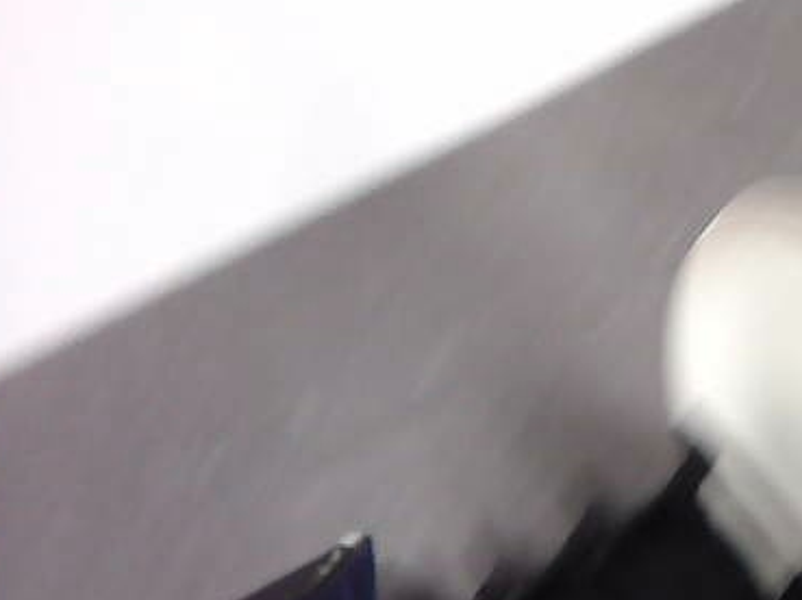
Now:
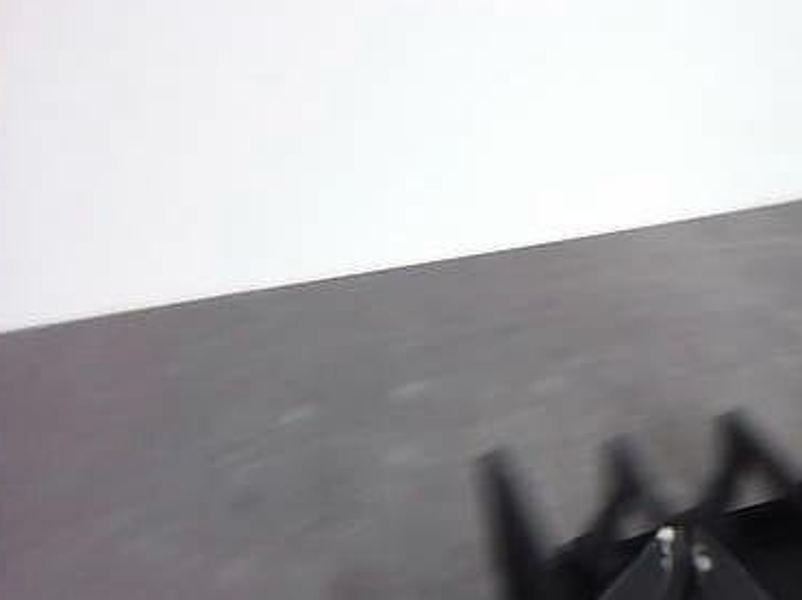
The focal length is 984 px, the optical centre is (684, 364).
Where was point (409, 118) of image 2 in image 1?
[216, 95]
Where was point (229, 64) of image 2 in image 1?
[12, 109]
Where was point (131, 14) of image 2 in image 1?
out of view
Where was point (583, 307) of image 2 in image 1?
[450, 257]
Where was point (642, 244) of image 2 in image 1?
[497, 145]
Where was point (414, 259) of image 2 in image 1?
[278, 218]
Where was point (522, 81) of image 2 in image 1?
[317, 19]
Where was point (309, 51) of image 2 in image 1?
[85, 68]
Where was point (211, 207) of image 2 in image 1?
[61, 240]
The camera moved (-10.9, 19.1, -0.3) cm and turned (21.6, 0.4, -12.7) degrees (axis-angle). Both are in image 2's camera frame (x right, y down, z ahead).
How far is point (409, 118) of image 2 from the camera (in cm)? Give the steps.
Match in image 1: (216, 95)
Lens distortion: small
Without the rotation = (216, 95) rotated by (-21.6, -0.4, 12.7) degrees = (257, 377)
Shift in y = 377 - 118 = 259 px
Pixels from centre = 377 - 364 = 13 px
Depth = (focal length · move down - pixels from centre · move ahead) / shift = (984 · 19.1 - 13 · (-0.3)) / 259 = (18794.4 - (-3.9)) / 259 = 18798.3 / 259 = 72.6 cm
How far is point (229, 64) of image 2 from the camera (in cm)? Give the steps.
Match in image 1: (12, 109)
Lens distortion: small
Without the rotation = (12, 109) rotated by (-21.6, -0.4, 12.7) degrees = (65, 347)
Shift in y = 347 - 64 = 283 px
Pixels from centre = 347 - 364 = -17 px
Depth = (focal length · move down - pixels from centre · move ahead) / shift = (984 · 19.1 - (-17) · (-0.3)) / 283 = (18794.4 - 5.1) / 283 = 18789.3 / 283 = 66.4 cm
